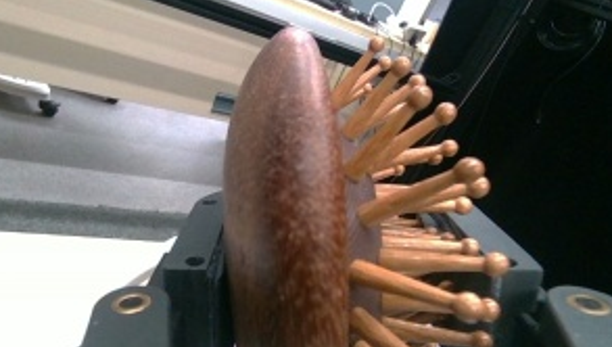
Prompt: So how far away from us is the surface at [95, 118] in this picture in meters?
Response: approximately 1.80m

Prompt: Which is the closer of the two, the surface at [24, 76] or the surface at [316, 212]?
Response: the surface at [316, 212]

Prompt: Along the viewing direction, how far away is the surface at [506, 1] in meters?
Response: approximately 1.23m

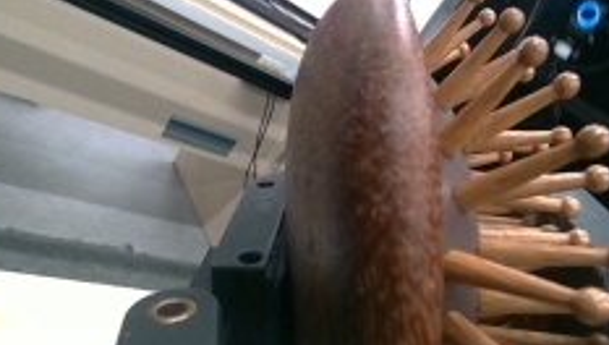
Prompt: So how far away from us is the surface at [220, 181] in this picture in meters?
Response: approximately 1.99m

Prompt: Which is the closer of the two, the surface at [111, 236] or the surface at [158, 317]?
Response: the surface at [158, 317]

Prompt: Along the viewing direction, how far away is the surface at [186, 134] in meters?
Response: approximately 1.64m

